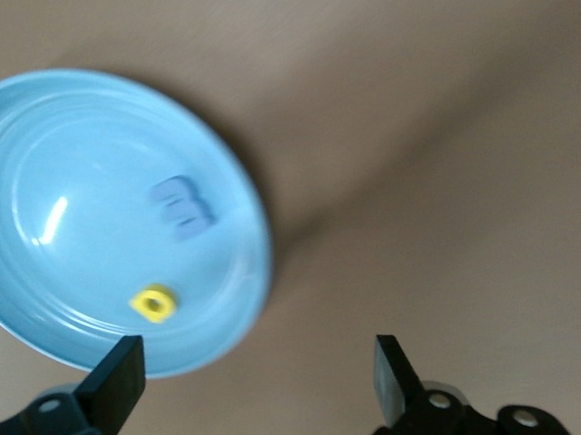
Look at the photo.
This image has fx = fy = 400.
Query: From this vantage point, how far off is the yellow round-bowled letter near 154,303 in millimeters? Answer in JSON.
Result: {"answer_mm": 261}
Query: Jaw opening for the yellow round-bowled letter near 154,303 in millimeters? Answer in JSON.
Result: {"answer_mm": 24}
